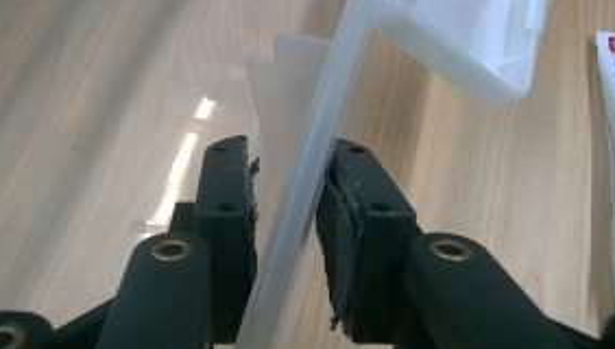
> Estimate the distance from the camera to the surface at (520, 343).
5.9 cm.
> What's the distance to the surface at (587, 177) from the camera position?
19.1 cm.
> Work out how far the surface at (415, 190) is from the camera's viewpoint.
18.8 cm.
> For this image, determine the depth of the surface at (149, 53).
22.1 cm.
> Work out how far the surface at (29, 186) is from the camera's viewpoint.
18.8 cm.
